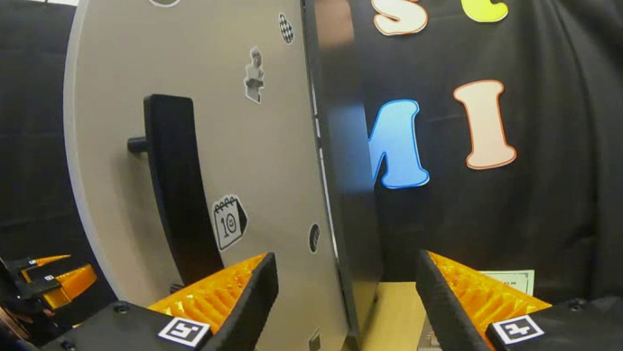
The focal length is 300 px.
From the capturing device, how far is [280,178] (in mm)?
303

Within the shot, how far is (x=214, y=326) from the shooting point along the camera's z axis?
0.086 meters

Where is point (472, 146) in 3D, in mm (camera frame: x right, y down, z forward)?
(443, -81, 700)

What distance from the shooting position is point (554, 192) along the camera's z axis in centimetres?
59.6

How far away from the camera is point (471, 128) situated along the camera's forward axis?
0.696 metres

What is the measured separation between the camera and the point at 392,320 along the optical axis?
0.596 meters

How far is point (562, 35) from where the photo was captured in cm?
49.3

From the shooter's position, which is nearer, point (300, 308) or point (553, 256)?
point (300, 308)

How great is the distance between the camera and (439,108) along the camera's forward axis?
72.5cm

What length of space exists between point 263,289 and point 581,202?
0.873 m

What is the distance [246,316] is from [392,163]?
736 millimetres

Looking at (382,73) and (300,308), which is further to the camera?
(382,73)

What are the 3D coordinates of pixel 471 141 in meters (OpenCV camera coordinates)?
(0.440, -0.095, 0.700)

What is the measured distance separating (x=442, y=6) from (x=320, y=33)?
60.8 centimetres

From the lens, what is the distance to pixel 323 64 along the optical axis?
1.280ft

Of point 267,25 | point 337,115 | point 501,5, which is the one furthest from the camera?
point 501,5

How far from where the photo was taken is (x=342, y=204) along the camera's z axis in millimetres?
424

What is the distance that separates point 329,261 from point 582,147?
744 mm

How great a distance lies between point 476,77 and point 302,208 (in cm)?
67.7

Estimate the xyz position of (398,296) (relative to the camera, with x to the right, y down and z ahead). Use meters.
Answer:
(0.220, 0.377, 0.690)

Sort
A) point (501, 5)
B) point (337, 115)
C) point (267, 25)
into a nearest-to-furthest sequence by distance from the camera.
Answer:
1. point (267, 25)
2. point (337, 115)
3. point (501, 5)

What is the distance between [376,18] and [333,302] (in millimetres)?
875
